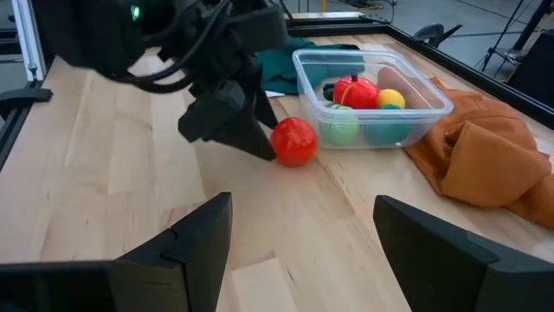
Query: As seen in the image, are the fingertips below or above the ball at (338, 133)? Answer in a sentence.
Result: The fingertips appear below the ball at (338, 133) in the image.
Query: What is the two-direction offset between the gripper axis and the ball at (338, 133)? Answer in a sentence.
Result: The gripper should go 0.062 meters to the right and 0.031 meters down.
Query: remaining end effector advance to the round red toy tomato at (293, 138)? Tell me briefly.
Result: Roughly 0.208 meters ahead of the tips.
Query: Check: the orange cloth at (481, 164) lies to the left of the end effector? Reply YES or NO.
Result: NO
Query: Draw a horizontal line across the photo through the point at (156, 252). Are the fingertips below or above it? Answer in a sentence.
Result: In the photo, the fingertips are above the point at (156, 252).
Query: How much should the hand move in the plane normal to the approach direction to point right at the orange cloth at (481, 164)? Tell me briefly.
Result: It's 0.201 meters to the right and 0.050 meters down.
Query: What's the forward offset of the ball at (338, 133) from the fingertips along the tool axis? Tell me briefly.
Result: 0.222 meters or so.
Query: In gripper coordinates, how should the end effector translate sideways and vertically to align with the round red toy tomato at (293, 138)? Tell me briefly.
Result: Move 0.009 meters to the right and 0.034 meters down.
